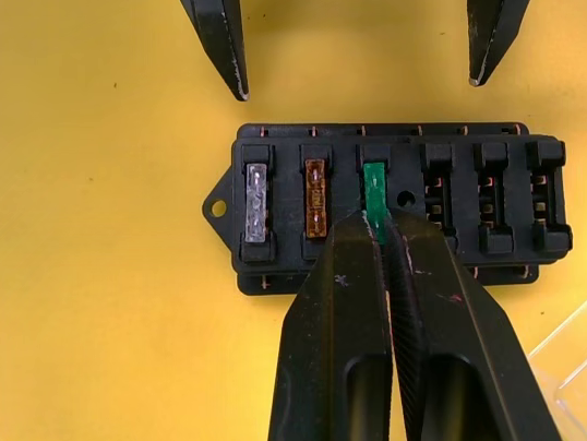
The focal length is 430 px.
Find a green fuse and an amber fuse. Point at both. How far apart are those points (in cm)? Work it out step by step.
Green fuse: pixel (373, 191), depth ~ 11.0 cm
Amber fuse: pixel (316, 198), depth ~ 11.1 cm
Gap in the image plane ~ 1.5 cm
Depth gap = 11.1 - 11.0 = 0.1 cm
Straight-line distance = sqrt(gap in the image plane**2 + depth gap**2) = sqrt(1.5**2 + 0.1**2) = 1.5 cm
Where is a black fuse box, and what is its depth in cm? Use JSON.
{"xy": [502, 193], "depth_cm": 11.9}
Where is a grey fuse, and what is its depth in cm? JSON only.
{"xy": [256, 204], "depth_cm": 11.0}
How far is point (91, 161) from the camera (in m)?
0.134
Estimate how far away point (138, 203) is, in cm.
13.4
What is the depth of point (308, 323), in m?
0.063
